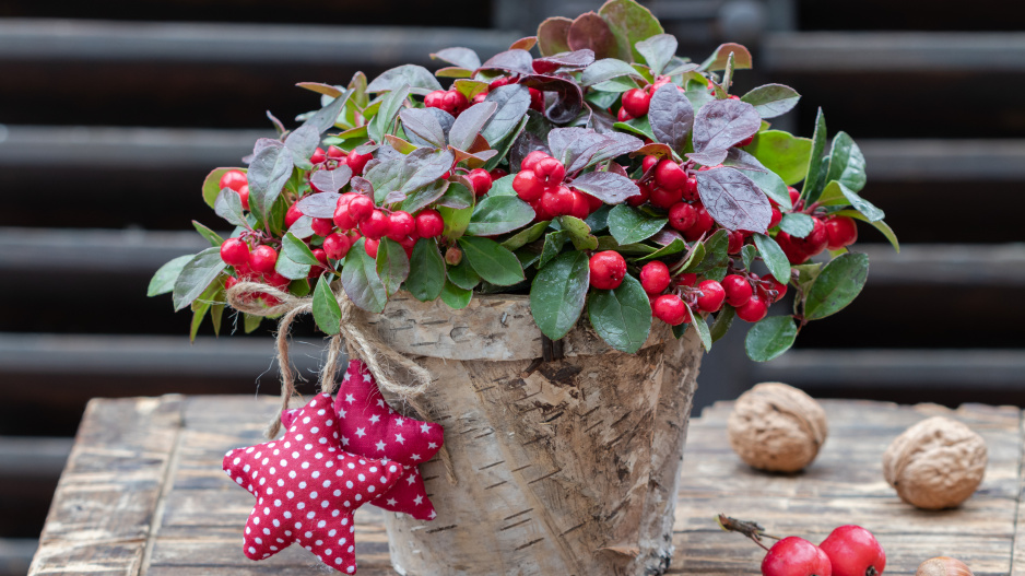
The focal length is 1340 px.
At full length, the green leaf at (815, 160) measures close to 3.5 cm.
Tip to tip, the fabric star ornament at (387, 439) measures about 6.3 cm.
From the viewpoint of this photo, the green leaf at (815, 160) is 49.9 cm away.
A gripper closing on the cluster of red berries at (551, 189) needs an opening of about 2.8 cm.
